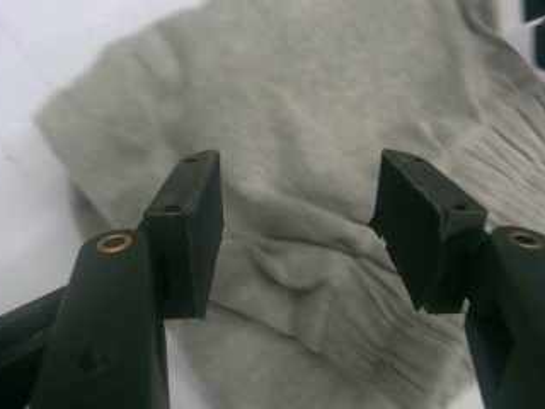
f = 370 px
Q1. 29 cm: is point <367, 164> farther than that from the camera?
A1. No

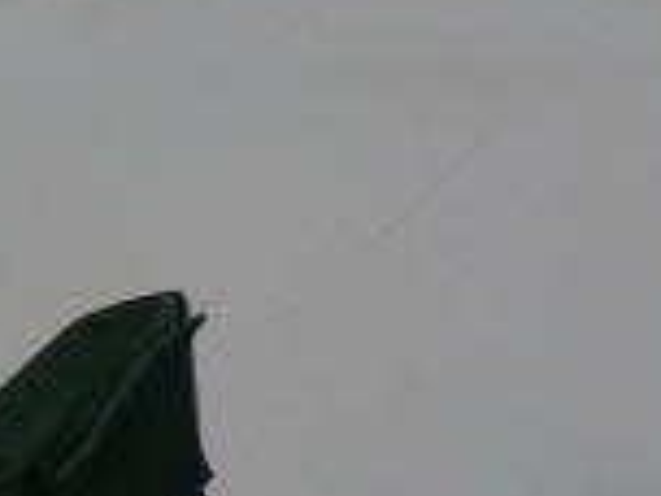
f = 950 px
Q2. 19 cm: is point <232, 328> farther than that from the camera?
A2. Yes

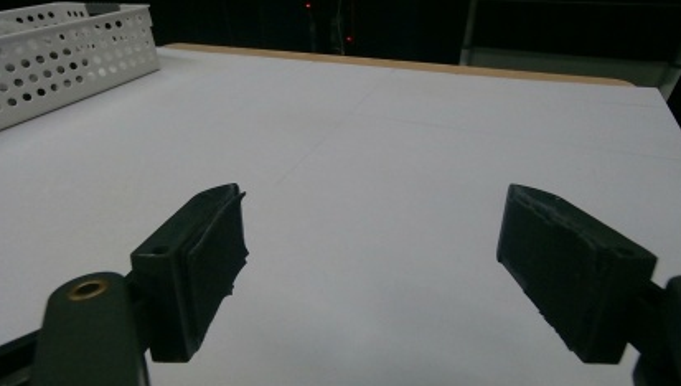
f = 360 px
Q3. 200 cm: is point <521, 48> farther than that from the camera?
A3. No

